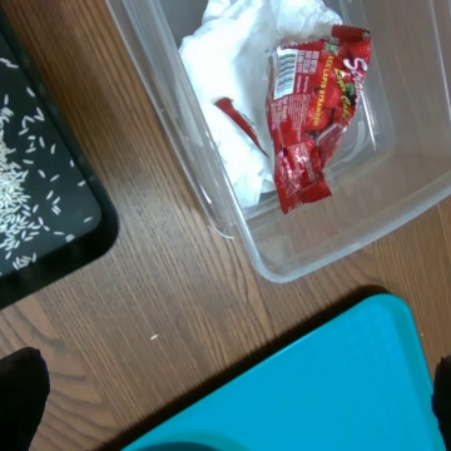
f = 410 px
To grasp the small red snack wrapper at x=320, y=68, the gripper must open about 6 centimeters.
